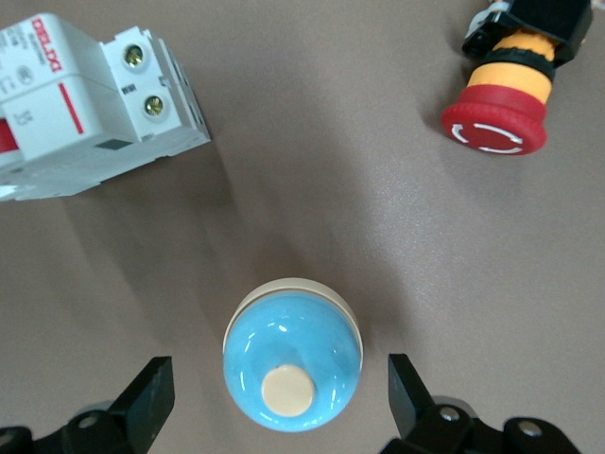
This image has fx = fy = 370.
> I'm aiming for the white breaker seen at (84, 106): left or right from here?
I'm going with left.
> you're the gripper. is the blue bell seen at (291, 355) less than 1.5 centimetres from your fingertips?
No.
